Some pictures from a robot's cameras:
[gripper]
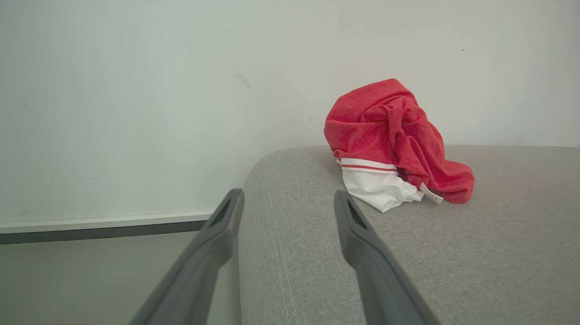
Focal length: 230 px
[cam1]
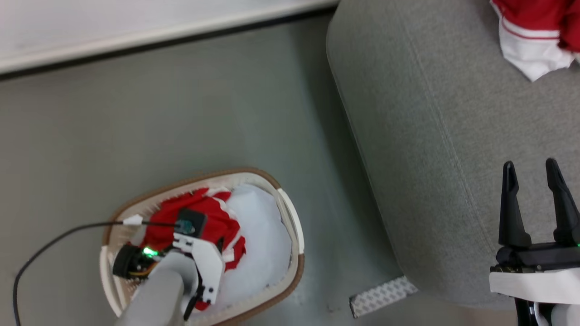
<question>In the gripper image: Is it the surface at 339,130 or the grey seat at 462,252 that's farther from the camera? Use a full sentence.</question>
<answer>Of the surface at 339,130 and the grey seat at 462,252, the one with the larger depth is the surface at 339,130.</answer>
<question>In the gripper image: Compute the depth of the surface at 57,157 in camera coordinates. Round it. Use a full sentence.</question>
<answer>The distance from the camera to the surface at 57,157 is 19 inches.</answer>
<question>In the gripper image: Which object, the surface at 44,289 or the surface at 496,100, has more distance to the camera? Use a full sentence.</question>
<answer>Of the surface at 44,289 and the surface at 496,100, the more remote from the camera is the surface at 496,100.</answer>
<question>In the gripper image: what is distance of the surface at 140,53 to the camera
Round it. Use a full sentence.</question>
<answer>Judging by eye, the surface at 140,53 is 17 inches from the camera.</answer>
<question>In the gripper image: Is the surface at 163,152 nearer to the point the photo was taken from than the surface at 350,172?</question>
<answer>no</answer>
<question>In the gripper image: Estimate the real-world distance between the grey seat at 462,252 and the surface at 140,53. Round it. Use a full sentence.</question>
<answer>The 3D distance between the grey seat at 462,252 and the surface at 140,53 comes to 23 inches.</answer>
